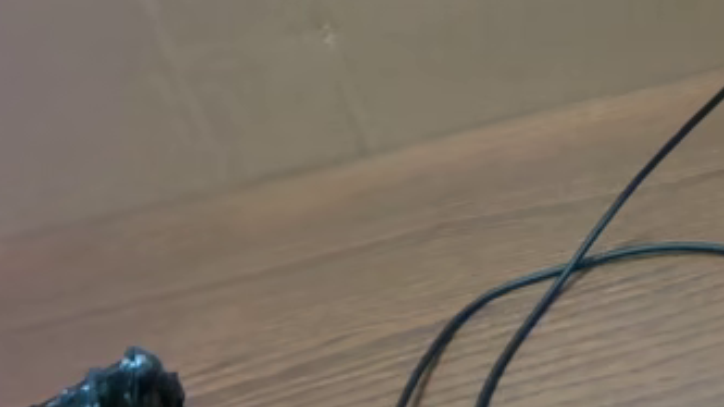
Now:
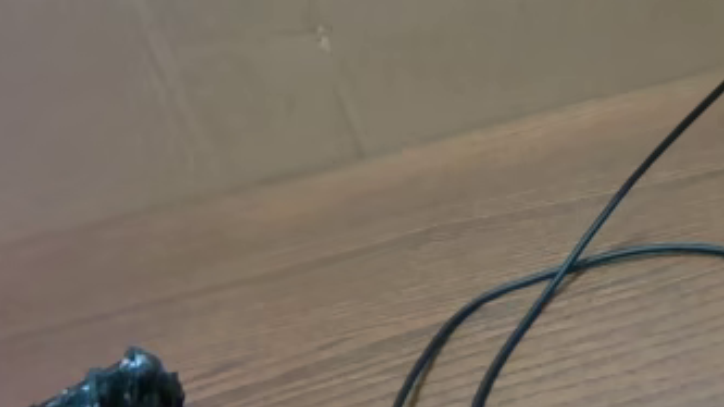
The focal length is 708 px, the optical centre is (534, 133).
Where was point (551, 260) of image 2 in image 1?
[556, 257]
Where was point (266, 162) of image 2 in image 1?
[272, 158]
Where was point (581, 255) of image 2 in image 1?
[587, 253]
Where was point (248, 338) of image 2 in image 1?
[254, 333]
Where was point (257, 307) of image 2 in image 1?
[262, 303]
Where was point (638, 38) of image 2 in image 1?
[644, 36]
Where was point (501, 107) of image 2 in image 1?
[507, 105]
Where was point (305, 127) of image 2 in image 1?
[311, 123]
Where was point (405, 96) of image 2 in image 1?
[411, 94]
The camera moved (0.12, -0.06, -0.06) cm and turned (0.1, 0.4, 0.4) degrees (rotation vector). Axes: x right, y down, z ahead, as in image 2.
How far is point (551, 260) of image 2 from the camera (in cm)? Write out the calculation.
Match in image 1: (556, 257)
Lens distortion: small
With the camera's turn undone = (556, 257) rotated by (-0.1, -0.4, -0.4) degrees = (552, 258)
Shift in y = 258 - 260 = -2 px, too small to triangulate
Estimated depth ≈ 43.8 cm
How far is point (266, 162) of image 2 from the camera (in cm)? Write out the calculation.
Match in image 1: (272, 158)
Lens distortion: small
With the camera's turn undone = (272, 158) rotated by (-0.1, -0.4, -0.4) degrees = (267, 161)
Shift in x = 267 - 266 = 1 px, too small to triangulate
Estimated depth ≈ 65.8 cm
